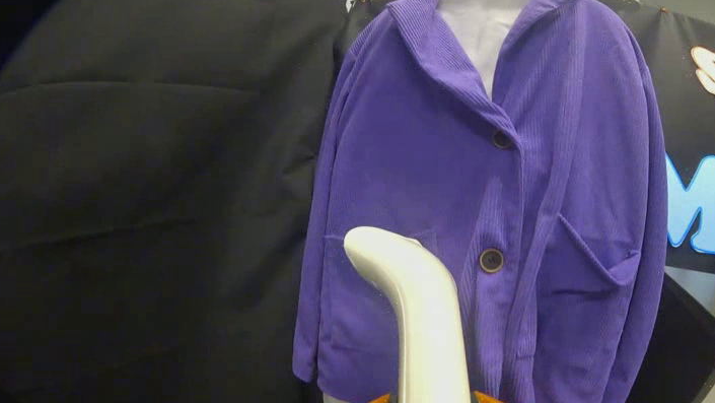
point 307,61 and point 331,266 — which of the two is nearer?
point 331,266

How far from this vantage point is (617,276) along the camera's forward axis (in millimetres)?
209

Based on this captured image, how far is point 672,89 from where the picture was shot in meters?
0.57

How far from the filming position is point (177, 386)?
647mm

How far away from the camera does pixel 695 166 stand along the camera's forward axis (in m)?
0.52

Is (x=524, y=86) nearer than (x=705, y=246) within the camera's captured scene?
Yes

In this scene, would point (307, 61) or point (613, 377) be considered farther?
point (307, 61)

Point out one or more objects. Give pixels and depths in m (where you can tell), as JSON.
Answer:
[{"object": "purple jacket", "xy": [543, 210], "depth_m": 0.237}, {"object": "steamer", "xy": [428, 361]}]

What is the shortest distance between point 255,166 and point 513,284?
0.77 meters

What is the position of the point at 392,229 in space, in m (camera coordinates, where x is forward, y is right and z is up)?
(0.323, 0.034, -0.032)

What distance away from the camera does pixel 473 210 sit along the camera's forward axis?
27.9cm

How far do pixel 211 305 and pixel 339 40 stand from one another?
101.6cm

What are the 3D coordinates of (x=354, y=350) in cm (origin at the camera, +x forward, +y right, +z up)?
(31.6, -0.9, -17.6)

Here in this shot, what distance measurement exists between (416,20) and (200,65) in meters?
0.68

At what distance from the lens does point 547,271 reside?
0.23 m

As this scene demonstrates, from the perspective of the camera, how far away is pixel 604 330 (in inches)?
8.44

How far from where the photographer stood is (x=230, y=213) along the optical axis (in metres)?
0.82

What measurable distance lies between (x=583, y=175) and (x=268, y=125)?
0.82m
